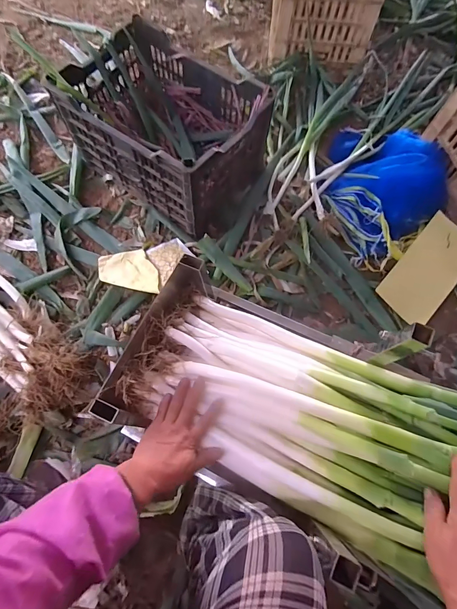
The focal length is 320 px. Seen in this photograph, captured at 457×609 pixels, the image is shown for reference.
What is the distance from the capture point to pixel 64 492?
0.36 metres

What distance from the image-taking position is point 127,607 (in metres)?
0.64

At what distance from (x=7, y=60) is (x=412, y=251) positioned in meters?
1.48

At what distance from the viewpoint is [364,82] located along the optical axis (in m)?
1.14

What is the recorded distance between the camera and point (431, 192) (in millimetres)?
882

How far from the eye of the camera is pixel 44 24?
4.064 ft

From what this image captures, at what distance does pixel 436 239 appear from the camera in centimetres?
87.8

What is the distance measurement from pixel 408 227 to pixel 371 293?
0.680ft

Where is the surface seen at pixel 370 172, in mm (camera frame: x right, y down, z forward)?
(397, -369, 910)

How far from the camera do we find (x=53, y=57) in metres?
1.16

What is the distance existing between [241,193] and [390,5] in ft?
3.77

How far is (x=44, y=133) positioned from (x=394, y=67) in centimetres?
123.2

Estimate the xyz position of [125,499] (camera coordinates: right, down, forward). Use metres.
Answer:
(-0.119, 0.225, 0.374)

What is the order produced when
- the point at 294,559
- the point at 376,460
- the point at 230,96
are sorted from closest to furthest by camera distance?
the point at 294,559, the point at 376,460, the point at 230,96

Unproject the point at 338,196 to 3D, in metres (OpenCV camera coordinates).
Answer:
(0.313, -0.308, 0.923)

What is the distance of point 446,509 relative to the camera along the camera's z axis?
399 mm

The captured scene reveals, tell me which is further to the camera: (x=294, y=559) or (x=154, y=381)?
(x=154, y=381)

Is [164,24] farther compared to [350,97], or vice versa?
[164,24]

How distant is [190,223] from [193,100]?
382 millimetres

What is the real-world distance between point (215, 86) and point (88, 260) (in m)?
0.57

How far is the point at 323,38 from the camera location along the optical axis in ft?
3.58

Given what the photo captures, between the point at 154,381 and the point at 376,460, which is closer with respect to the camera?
the point at 376,460

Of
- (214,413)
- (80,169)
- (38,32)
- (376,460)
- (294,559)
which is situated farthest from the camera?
(38,32)
